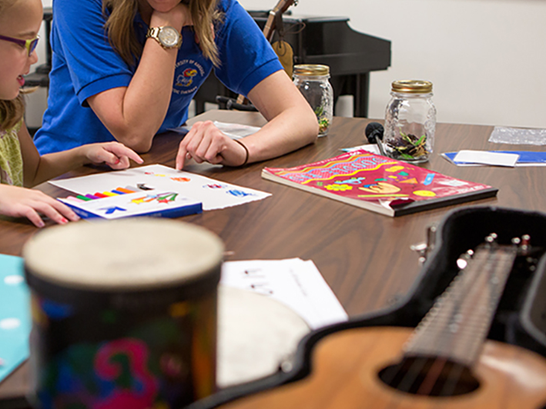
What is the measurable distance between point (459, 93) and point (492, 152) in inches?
103

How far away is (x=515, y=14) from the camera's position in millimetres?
3757

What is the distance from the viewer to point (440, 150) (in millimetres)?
1536

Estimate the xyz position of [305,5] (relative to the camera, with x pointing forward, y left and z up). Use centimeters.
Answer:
(420, -19, 117)

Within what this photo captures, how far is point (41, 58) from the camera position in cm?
463

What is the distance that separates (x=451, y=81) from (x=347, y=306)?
11.4 feet

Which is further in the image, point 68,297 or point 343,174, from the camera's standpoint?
point 343,174

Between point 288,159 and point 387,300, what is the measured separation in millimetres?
712

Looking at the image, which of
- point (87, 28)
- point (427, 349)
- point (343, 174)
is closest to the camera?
point (427, 349)

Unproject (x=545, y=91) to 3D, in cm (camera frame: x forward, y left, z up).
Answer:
(381, -144, 60)

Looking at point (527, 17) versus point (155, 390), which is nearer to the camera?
point (155, 390)

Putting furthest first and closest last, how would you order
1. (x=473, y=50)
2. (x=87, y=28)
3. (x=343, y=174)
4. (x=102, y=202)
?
(x=473, y=50)
(x=87, y=28)
(x=343, y=174)
(x=102, y=202)

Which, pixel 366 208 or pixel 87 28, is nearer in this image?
pixel 366 208

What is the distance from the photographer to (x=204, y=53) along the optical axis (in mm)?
1653

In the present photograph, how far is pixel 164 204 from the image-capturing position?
1058 mm

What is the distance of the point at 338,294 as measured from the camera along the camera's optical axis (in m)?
0.78

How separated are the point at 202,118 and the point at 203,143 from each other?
1.96ft

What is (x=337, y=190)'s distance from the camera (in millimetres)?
1173

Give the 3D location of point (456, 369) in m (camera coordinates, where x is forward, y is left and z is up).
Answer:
(0.47, -0.12, -0.11)

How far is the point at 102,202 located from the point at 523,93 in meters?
3.27

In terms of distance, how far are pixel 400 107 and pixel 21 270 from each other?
35.8 inches

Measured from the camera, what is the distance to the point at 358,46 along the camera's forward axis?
340cm

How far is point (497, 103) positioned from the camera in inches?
155
